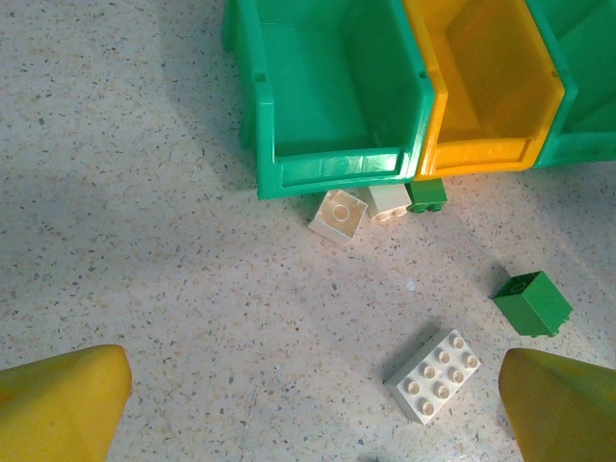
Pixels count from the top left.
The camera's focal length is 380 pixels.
If x increases rightward in the image, is the image x of the green lego seen at (531,302) minus the image x of the white lego seen at (435,375) positive or negative?
A: negative
B: positive
B
To centre the green lego seen at (531,302) in a zoomed-in view, which direction should the image itself be dragged, left or right?
A: left
B: right
A
